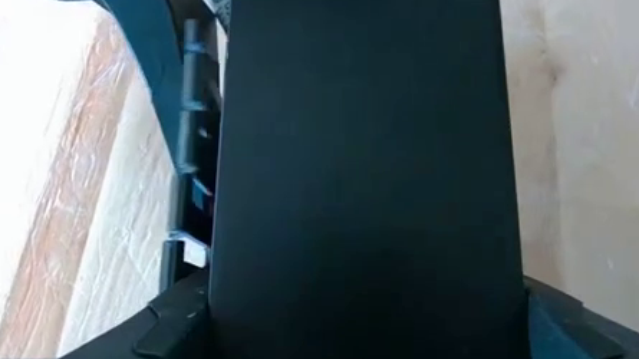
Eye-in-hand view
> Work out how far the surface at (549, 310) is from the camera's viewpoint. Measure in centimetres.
about 7.2 centimetres
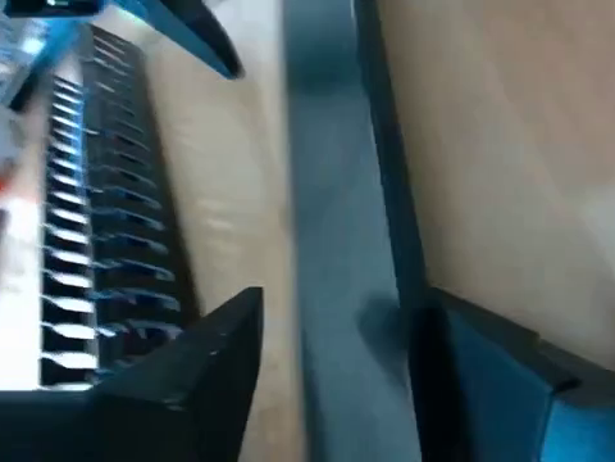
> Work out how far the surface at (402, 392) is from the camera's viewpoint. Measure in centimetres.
about 10.4 centimetres
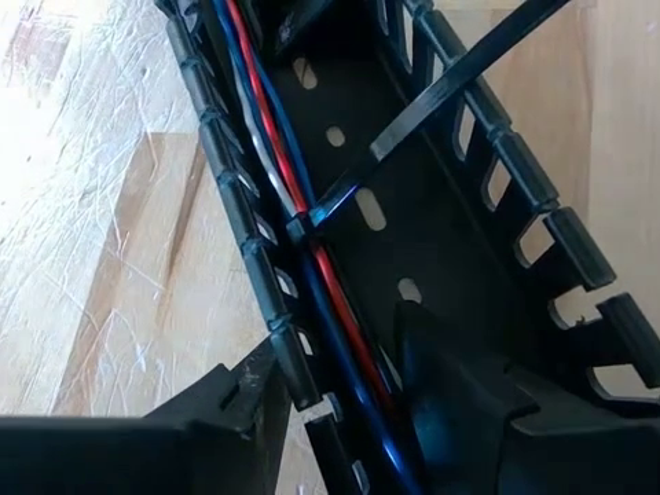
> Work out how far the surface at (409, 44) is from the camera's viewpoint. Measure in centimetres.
about 10.3 centimetres
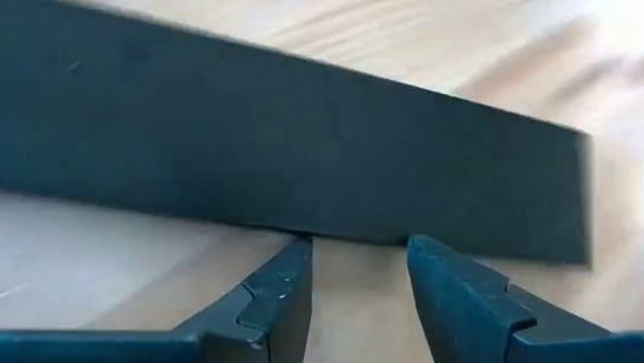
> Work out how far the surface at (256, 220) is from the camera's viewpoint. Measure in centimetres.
about 10.0 centimetres
